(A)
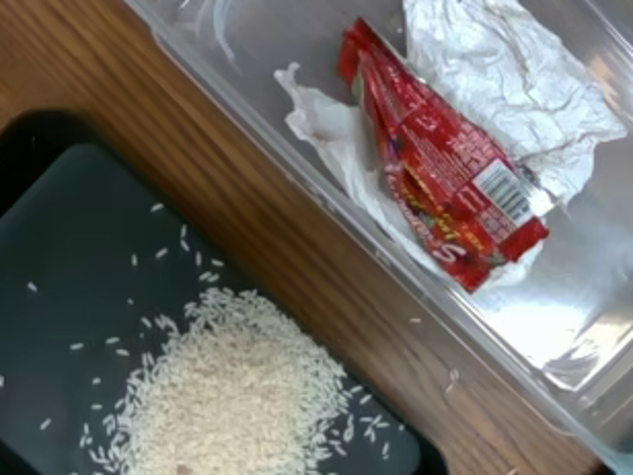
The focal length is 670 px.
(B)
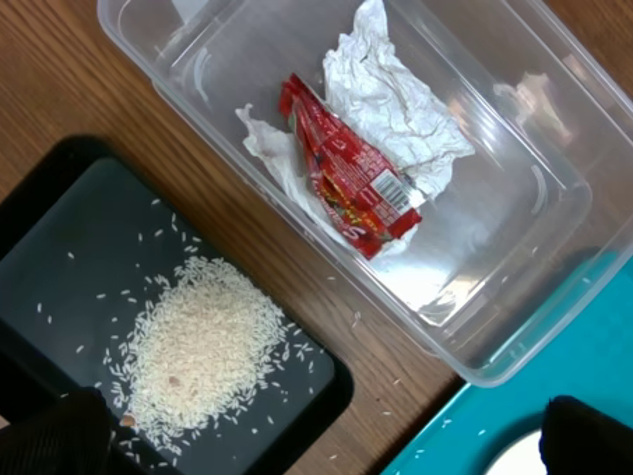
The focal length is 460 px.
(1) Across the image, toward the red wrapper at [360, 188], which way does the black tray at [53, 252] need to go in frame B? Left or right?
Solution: Right.
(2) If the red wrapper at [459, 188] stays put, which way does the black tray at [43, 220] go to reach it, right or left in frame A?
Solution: Right.
